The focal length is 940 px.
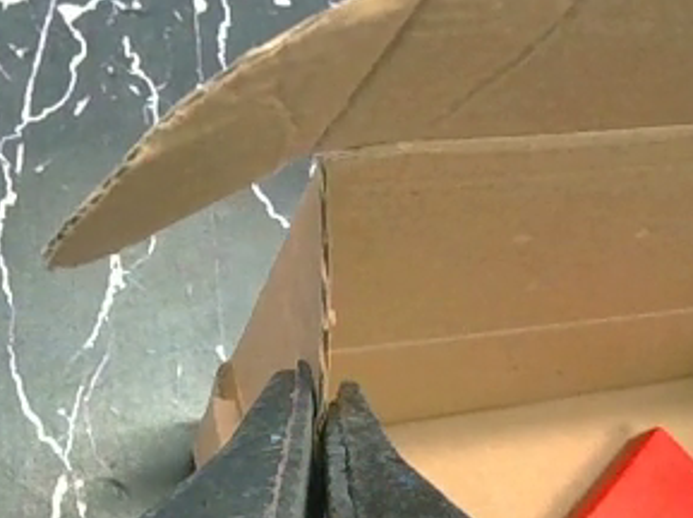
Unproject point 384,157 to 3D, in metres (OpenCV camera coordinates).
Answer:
(0.005, -0.014, 0.134)

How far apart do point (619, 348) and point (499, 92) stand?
0.143 m

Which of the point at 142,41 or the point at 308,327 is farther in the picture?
the point at 142,41

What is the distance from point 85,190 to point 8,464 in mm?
78

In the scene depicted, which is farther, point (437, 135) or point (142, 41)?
point (142, 41)

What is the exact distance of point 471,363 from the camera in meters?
0.231

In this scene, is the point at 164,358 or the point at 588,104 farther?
the point at 164,358

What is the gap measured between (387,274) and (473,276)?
0.020 metres

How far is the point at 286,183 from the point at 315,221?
0.140 m

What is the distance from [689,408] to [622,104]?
178 millimetres

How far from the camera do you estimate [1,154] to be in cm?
26.0

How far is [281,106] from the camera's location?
110 mm

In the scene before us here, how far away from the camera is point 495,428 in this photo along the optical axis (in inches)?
10.53

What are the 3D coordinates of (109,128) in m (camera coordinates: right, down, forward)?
(-0.069, -0.038, 0.272)

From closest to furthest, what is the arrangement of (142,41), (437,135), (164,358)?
(437,135)
(164,358)
(142,41)

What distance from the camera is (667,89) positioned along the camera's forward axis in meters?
0.134

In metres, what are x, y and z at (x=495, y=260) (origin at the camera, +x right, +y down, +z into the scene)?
(0.028, 0.000, 0.179)

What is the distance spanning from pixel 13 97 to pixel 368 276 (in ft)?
0.476

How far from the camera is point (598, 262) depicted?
0.192 m

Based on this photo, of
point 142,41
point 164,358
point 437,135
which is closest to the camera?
point 437,135

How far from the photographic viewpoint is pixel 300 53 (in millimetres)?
102

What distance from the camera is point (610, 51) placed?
11.9 centimetres

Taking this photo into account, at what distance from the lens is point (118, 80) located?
27.8cm
